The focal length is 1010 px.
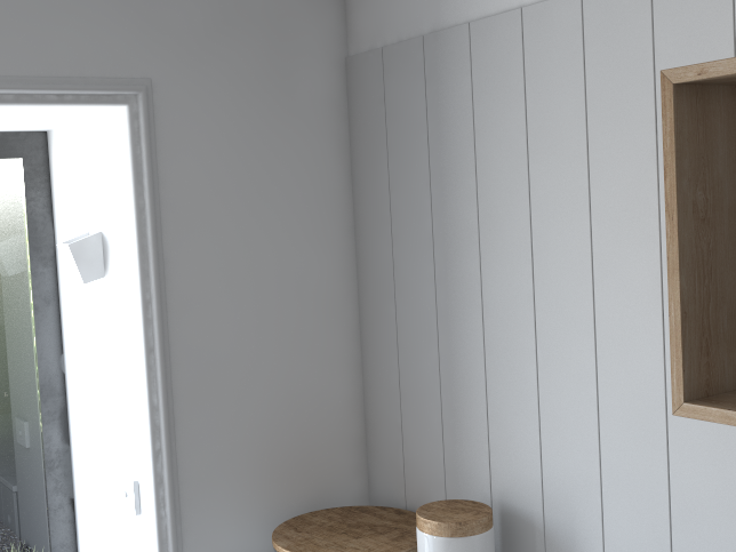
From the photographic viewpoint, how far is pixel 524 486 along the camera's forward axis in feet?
6.72

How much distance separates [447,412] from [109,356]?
0.81 metres

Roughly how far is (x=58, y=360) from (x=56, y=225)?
1.18 feet

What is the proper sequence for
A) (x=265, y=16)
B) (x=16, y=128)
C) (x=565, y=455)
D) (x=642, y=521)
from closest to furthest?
(x=642, y=521)
(x=565, y=455)
(x=265, y=16)
(x=16, y=128)

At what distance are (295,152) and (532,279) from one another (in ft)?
2.28

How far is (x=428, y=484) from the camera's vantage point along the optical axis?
2.31m

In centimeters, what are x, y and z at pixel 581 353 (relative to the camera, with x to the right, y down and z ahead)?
(39, 14, 189)

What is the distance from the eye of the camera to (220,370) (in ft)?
7.46

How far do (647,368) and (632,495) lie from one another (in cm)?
24

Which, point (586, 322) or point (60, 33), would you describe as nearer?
point (586, 322)

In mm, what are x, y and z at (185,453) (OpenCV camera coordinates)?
(-405, 394, 2233)

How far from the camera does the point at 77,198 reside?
8.08 feet

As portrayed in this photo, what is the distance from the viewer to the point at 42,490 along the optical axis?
2649mm

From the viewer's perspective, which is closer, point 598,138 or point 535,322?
point 598,138

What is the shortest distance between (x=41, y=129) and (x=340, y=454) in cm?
113

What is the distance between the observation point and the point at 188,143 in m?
2.21

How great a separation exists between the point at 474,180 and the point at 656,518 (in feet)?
2.45

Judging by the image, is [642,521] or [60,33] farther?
[60,33]

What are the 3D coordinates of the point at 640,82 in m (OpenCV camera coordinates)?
(0.46, -0.33, 1.72)

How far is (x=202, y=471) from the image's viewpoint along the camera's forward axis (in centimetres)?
226

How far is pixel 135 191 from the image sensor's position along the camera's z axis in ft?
7.07

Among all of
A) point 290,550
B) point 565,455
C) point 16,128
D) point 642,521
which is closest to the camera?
point 642,521

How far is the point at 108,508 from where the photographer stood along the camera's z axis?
8.08ft
